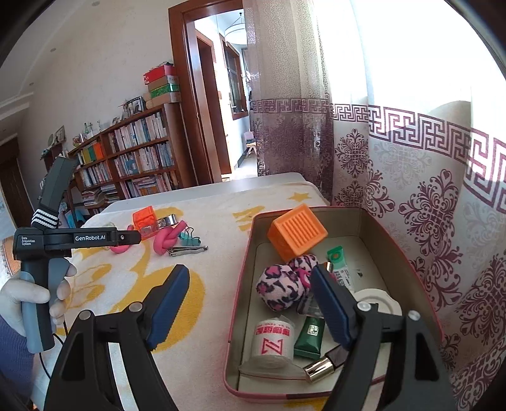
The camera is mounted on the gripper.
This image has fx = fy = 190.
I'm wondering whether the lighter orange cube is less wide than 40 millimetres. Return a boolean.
false

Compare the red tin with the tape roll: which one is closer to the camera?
tape roll

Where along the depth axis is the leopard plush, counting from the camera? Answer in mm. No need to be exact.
181

